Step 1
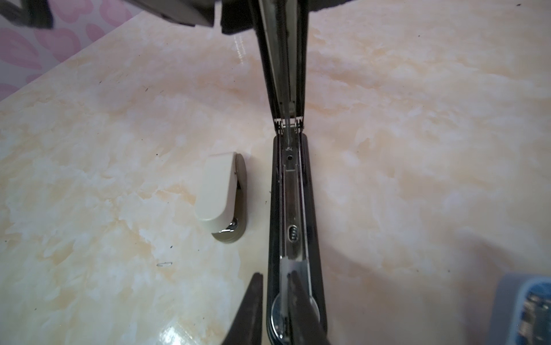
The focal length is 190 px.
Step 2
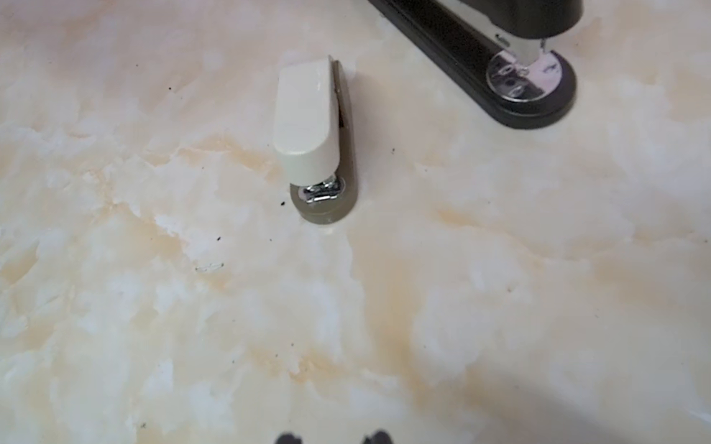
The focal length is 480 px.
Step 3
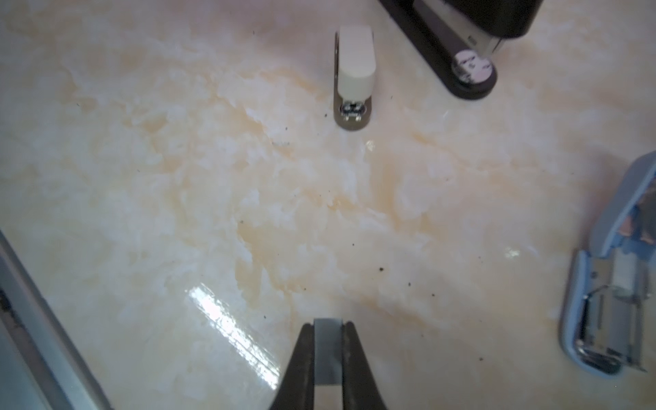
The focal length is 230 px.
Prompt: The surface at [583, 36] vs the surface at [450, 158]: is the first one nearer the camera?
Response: no

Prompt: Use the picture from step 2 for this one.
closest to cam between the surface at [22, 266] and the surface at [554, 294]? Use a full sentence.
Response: Looking at the surface at [22, 266] and the surface at [554, 294], the camera sits closer to the surface at [554, 294].

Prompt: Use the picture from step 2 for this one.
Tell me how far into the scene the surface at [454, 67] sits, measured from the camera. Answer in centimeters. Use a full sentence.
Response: Seen from the camera, the surface at [454, 67] lies at a depth of 21.1 cm.

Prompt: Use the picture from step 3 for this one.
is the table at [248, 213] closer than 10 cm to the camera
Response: no

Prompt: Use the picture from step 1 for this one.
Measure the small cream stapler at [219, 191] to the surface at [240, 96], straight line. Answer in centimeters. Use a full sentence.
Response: distance from the small cream stapler at [219, 191] to the surface at [240, 96] is roughly 14.1 cm

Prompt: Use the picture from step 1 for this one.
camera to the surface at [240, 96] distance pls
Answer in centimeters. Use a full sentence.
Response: The scene depth at the surface at [240, 96] is 23.1 cm.

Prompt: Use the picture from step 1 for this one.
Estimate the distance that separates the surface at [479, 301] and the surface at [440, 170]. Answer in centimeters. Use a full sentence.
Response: From the surface at [479, 301] to the surface at [440, 170] it is 8.4 cm.

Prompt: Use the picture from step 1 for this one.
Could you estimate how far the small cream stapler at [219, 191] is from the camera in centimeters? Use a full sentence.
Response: The image puts the small cream stapler at [219, 191] at a depth of 12.8 cm.

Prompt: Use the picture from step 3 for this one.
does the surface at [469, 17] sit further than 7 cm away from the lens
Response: yes

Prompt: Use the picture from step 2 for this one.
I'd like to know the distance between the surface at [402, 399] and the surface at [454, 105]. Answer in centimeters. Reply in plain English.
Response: Straight-line distance, the surface at [402, 399] to the surface at [454, 105]: 11.6 cm.

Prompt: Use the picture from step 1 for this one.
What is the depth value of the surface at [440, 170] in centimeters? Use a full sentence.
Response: The camera's distance to the surface at [440, 170] comes out to 15.3 cm.

